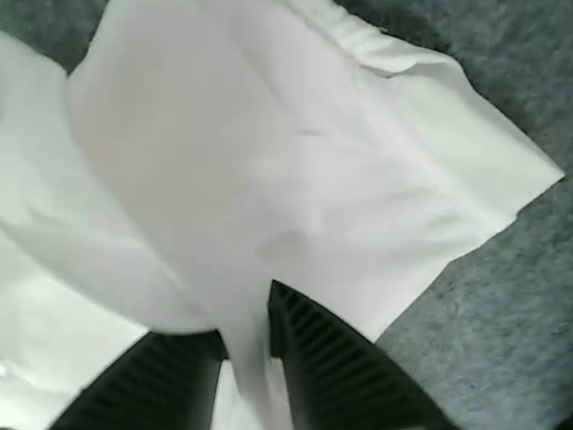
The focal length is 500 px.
In camera coordinates, the spot at pixel (304,406) has a depth of 99 millimetres.
The estimated depth of the spot at pixel (248,205) from the camera is 174 millimetres.
The distance between the camera and the spot at pixel (254,48) comes out to 153 millimetres.
From the viewpoint of this photo, the spot at pixel (8,295) is 160 millimetres away.
The distance from the camera to the spot at pixel (451,308) is 203 millimetres.
Of the spot at pixel (28,177) and the spot at pixel (405,404), the more remote from the camera is the spot at pixel (28,177).
